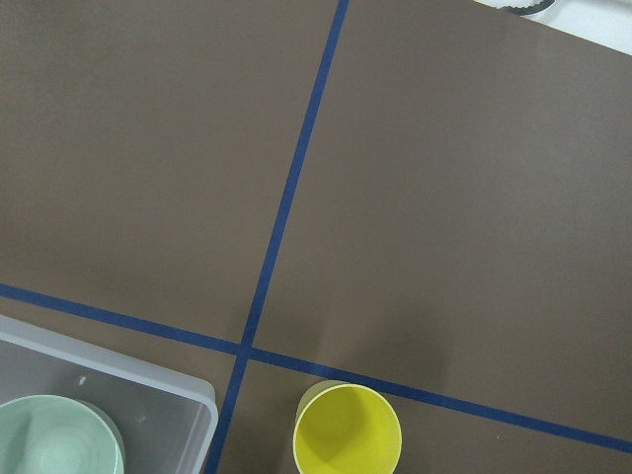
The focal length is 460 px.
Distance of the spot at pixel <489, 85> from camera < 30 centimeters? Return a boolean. False
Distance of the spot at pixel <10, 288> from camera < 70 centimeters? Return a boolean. True
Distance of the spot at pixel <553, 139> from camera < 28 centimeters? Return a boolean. False
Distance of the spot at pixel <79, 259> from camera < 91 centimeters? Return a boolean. True
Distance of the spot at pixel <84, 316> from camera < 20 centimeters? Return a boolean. False
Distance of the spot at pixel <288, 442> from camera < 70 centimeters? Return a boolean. True
